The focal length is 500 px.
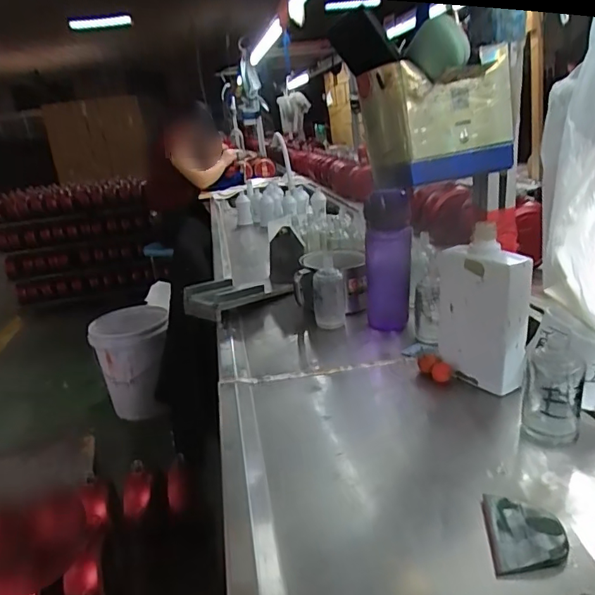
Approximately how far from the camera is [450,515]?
68.3 cm

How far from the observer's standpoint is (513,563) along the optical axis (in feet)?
1.279

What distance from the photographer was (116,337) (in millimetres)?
1798

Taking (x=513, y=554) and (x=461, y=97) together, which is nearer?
(x=513, y=554)

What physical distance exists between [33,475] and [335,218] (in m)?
1.314

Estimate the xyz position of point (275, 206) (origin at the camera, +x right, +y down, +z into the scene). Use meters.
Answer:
(-0.079, -0.320, 1.757)

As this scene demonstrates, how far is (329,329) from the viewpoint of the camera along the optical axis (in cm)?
87.2

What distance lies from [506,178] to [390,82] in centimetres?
20.1

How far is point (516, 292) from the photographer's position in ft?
1.980

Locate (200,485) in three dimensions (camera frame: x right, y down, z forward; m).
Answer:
(-0.190, 0.369, 0.977)

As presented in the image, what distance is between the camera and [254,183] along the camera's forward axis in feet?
9.545

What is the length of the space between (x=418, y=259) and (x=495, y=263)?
31.0cm

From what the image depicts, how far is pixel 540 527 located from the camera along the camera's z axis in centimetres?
41.9

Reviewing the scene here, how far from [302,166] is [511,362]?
2215mm

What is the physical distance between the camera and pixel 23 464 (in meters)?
1.663

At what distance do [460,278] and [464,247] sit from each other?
0.132 ft

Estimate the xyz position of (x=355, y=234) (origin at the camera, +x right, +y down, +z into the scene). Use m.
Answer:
(0.134, -0.146, 1.156)

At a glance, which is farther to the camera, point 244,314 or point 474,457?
point 244,314

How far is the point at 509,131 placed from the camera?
0.603 metres

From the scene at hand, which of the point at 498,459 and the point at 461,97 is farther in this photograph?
the point at 498,459

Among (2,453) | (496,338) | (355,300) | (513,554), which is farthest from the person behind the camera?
(2,453)

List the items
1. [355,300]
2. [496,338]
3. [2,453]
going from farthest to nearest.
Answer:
[2,453], [355,300], [496,338]

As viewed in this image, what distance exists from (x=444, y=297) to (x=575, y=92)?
1.051 feet
